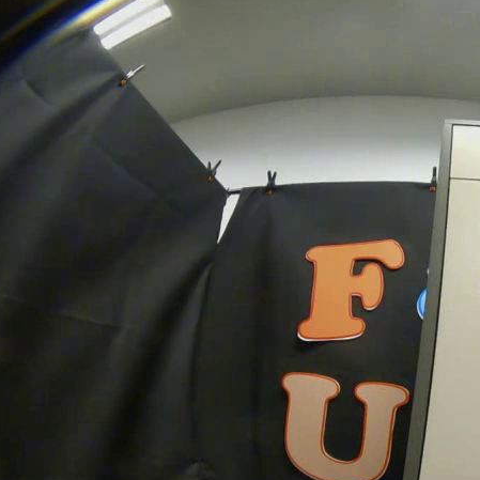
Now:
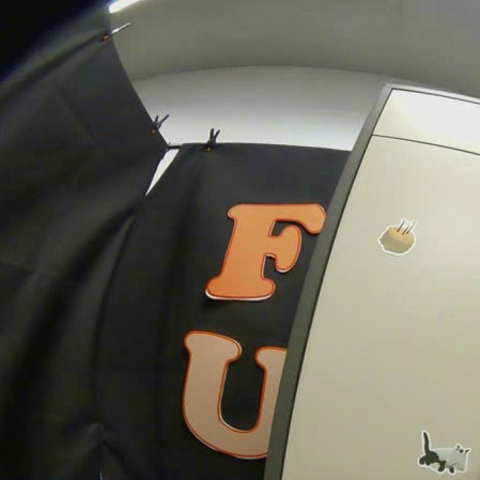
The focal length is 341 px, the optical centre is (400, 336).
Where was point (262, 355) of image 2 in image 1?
[361, 390]
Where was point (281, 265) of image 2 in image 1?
[368, 303]
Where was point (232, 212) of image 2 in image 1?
[310, 254]
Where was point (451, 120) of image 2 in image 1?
out of view
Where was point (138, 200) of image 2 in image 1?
[211, 249]
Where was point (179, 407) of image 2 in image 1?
[281, 444]
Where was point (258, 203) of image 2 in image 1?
[333, 244]
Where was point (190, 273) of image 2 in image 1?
[278, 317]
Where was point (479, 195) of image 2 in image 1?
out of view
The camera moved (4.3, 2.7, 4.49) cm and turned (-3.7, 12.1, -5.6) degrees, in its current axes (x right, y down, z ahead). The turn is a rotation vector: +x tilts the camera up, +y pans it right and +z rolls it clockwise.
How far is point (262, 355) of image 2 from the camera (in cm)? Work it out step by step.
Match in image 1: (361, 390)
Lens distortion: too large to triangulate
Estimated depth ≈ 77.3 cm
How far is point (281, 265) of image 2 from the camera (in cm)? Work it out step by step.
Match in image 1: (368, 303)
Lens distortion: too large to triangulate
Estimated depth ≈ 81.2 cm
